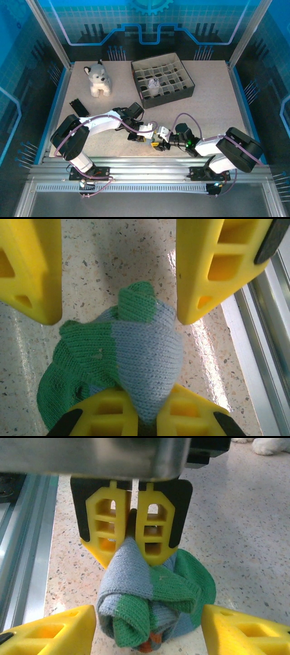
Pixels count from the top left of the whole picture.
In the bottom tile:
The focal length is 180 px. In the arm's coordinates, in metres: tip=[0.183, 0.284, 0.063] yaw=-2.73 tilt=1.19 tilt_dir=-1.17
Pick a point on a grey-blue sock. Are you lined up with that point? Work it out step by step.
Grey-blue sock: at (154, 596)
Where the gripper would land if lowered vertically: (148, 613)
Gap right in the picture ≈ 0.002 m
Gap up in the picture ≈ 0.002 m
Picture right, in the arm's axes = (cos(yaw), sin(yaw)) = (cos(-2.73), sin(-2.73)) = (-0.916, -0.400)
Picture up, in the arm's axes = (-sin(yaw), cos(yaw)) = (0.400, -0.916)
Move = gap right * picture right + gap up * picture up = 0.002 * (-0.916, -0.400) + 0.002 * (0.400, -0.916) = (-0.001, -0.003) m
New position = tip + move = (0.183, 0.284) + (-0.001, -0.003) = (0.182, 0.281) m
Length of the move = sqrt((-0.001)^2 + (-0.003)^2) = 0.003 m
Lined up (within 0.02 m)? 0.003 < 0.02, so yes
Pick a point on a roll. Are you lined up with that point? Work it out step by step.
Roll: at (134, 553)
Where the gripper would land if lowered vertically: (148, 613)
Gap right in the picture ≈ -0.008 m
Gap up in the picture ≈ 0.026 m
Picture right, in the arm's axes = (cos(yaw), sin(yaw)) = (cos(-2.73), sin(-2.73)) = (-0.916, -0.400)
Picture up, in the arm's axes = (-sin(yaw), cos(yaw)) = (0.400, -0.916)
Move = gap right * picture right + gap up * picture up = -0.008 * (-0.916, -0.400) + 0.026 * (0.400, -0.916) = (0.018, -0.021) m
New position = tip + move = (0.183, 0.284) + (0.018, -0.021) = (0.201, 0.263) m
Length of the move = sqrt(0.018^2 + (-0.021)^2) = 0.028 m
Lined up (within 0.02 m)? 0.028 >= 0.02, so no
